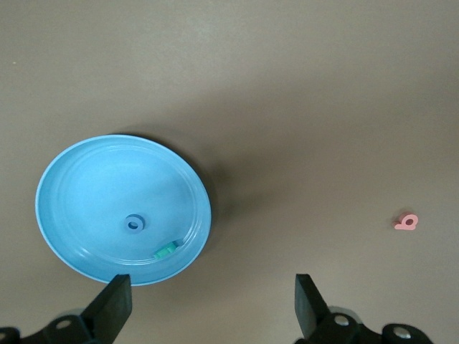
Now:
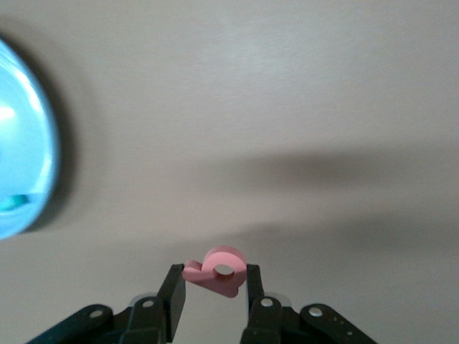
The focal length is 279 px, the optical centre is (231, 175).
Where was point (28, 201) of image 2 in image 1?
[178, 244]
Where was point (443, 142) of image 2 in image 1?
[426, 142]
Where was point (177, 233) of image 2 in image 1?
[286, 234]
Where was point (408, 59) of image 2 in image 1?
[405, 105]
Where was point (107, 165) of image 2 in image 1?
[233, 205]
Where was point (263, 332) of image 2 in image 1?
on the gripper
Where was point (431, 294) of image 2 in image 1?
[429, 220]
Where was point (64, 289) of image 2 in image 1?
[207, 296]
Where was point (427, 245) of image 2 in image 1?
[424, 196]
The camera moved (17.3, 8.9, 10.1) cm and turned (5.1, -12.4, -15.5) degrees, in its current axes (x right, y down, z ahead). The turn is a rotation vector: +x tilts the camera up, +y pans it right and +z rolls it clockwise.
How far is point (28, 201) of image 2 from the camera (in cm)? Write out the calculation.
In image 1: (178, 244)
Lens distortion: small
Corrected for the turn = (178, 244) rotated by (-5.1, 12.4, 15.5) degrees = (218, 260)
Parallax in x = 218 - 28 = 190 px
Pixels from centre = 218 - 231 = -13 px
Depth = (focal length * move right - pixels from centre * move ahead) / parallax = (279 * 17.3 - (-13) * 10.1) / 190 = (4826.7 - (-131.3)) / 190 = 4958 / 190 = 26.1 cm
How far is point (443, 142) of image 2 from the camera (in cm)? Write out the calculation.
In image 1: (426, 142)
Lens distortion: small
Corrected for the turn = (426, 142) rotated by (-5.1, 12.4, 15.5) degrees = (532, 236)
Parallax in y = 236 - 142 = 94 px
Pixels from centre = 236 - 175 = 61 px
Depth = (focal length * move down - pixels from centre * move ahead) / parallax = (279 * 8.9 - 61 * 10.1) / 94 = (2483.1 - 616.1) / 94 = 1867 / 94 = 19.9 cm
